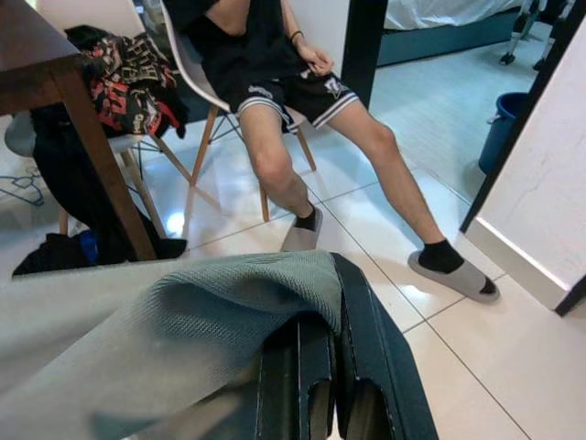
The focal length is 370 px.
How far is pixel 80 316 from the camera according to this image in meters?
0.101

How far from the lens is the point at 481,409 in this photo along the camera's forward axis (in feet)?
2.891

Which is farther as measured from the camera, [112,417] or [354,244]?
[354,244]

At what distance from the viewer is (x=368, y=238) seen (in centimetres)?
130.8

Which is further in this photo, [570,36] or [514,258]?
[514,258]

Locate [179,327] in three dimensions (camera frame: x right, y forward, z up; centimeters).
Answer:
(-2.3, 7.6, -2.4)

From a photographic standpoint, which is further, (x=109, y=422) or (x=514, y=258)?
(x=514, y=258)

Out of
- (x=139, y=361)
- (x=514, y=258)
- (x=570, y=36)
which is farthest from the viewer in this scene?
(x=514, y=258)

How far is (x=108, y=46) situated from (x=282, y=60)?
0.487 m

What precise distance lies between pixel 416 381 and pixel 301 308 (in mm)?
25

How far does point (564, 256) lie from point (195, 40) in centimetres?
121.4

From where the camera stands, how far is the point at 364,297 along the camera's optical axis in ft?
0.266

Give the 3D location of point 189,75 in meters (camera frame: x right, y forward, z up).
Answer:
(-0.309, 1.103, 0.408)

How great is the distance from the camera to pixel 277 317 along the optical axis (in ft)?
0.252

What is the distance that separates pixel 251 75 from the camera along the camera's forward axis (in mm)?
1018

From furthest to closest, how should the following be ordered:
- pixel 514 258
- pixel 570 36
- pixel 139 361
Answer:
1. pixel 514 258
2. pixel 570 36
3. pixel 139 361

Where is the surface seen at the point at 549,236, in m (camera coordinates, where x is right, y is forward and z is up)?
(0.716, 1.030, -0.065)

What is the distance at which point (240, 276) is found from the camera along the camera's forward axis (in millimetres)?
69

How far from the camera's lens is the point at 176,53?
3.539 feet

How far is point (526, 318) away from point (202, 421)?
3.979 feet

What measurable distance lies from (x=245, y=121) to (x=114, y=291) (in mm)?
849

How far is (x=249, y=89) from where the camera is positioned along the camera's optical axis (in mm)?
974

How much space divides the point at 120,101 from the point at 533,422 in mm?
1294
